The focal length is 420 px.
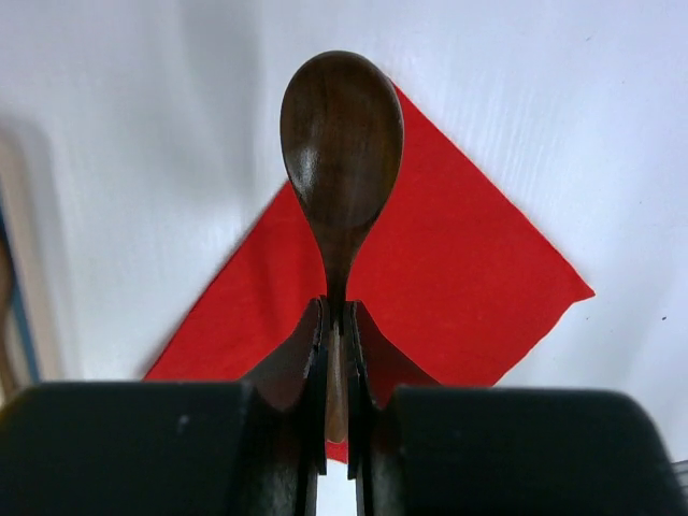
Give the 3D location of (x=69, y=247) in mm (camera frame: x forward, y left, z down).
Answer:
(180, 119, -5)

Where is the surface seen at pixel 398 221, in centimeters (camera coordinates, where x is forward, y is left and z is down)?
(21.4, -2.7, -1.9)

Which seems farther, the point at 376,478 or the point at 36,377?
the point at 36,377

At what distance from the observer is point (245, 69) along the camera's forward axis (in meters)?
0.17

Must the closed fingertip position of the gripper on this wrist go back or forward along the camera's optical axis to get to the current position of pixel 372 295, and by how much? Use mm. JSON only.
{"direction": "forward", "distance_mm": 81}

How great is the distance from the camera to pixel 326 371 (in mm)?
87

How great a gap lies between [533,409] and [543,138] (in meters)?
0.21

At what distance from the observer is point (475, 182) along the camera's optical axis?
8.46 inches

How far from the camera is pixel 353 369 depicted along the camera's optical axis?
0.284ft

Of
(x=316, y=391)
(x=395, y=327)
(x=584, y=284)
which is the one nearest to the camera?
(x=316, y=391)

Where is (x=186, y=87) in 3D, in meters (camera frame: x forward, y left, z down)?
(0.163, 0.062, -0.067)

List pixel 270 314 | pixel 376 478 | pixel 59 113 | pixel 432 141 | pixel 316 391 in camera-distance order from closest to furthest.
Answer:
pixel 376 478 → pixel 316 391 → pixel 59 113 → pixel 432 141 → pixel 270 314

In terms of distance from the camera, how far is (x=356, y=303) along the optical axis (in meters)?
0.14

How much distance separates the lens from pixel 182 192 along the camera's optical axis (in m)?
0.18

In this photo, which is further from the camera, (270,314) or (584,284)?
(584,284)

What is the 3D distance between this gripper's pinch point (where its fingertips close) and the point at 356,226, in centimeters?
3.7

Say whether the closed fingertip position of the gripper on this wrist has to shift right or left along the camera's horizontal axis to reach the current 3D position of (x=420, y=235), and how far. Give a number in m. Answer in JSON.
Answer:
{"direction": "right", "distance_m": 0.043}

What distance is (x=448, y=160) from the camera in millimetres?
205

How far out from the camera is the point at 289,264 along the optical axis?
20.9cm

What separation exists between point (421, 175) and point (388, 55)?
0.06 metres

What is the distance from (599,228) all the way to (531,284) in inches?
2.05

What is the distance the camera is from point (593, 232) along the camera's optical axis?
0.25 metres

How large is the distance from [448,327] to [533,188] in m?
0.09

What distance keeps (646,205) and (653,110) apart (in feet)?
0.19

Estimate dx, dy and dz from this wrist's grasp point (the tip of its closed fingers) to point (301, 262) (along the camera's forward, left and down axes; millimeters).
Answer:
(61, 18, -17)

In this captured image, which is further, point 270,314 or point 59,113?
point 270,314
